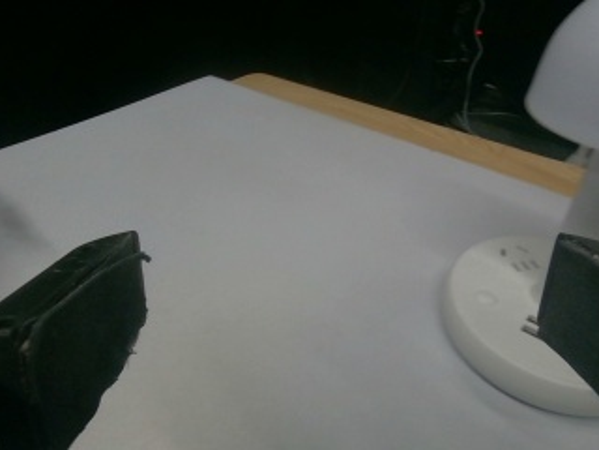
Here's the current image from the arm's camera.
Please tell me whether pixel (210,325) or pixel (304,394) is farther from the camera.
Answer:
Pixel (210,325).
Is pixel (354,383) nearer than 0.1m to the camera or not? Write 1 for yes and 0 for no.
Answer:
0
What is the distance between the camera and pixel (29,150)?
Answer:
0.481m.
